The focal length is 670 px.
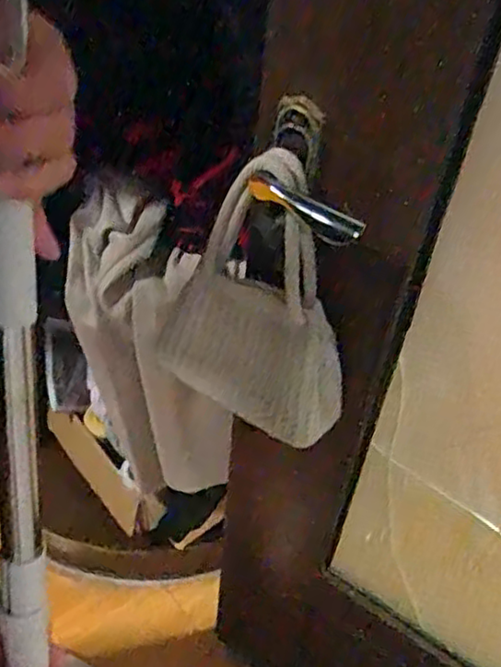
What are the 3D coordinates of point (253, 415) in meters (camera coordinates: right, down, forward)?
(0.003, 0.077, 0.617)

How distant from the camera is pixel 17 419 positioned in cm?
38.0

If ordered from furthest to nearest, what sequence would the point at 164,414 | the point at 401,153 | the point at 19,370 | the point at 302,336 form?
the point at 164,414 > the point at 302,336 > the point at 401,153 > the point at 19,370

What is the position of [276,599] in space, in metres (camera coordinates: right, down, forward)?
(0.044, 0.448, 1.117)

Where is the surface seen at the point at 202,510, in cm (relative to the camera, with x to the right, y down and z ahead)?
(-7.7, 28.3, 105.7)

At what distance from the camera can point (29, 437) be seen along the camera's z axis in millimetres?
389

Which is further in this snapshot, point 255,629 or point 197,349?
point 255,629

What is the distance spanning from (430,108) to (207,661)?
1033 millimetres

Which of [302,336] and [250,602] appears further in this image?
[250,602]

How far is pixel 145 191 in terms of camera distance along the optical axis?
0.757m

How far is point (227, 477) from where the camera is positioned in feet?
2.931

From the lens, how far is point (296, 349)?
57.8 centimetres

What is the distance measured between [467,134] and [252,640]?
3.200 ft

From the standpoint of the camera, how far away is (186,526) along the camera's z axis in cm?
107.7

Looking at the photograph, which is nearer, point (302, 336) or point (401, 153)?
point (401, 153)

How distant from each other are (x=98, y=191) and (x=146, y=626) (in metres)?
0.792

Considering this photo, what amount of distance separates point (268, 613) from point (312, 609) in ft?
0.254

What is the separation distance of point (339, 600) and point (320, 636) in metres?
0.071

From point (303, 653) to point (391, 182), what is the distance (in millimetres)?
892

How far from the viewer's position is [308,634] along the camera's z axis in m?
1.100

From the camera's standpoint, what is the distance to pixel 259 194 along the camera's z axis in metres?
0.501

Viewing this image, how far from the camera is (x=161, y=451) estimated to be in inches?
35.74

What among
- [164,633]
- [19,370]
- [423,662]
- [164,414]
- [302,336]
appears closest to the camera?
[19,370]
